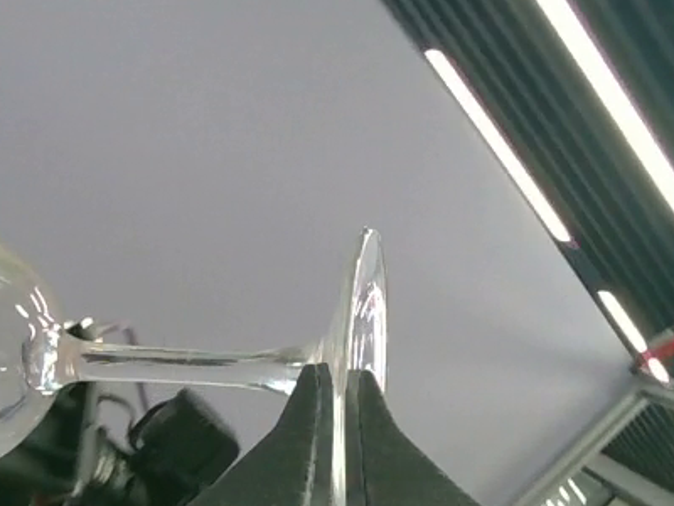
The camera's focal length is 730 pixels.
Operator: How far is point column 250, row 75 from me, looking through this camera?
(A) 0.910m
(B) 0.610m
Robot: A
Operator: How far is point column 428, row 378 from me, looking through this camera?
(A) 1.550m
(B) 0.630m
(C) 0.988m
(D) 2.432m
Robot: C
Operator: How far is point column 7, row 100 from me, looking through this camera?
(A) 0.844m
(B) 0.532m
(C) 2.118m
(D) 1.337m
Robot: A
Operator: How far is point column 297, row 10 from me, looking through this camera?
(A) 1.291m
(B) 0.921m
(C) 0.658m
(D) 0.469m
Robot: B
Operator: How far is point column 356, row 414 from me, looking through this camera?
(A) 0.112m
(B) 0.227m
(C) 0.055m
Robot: A
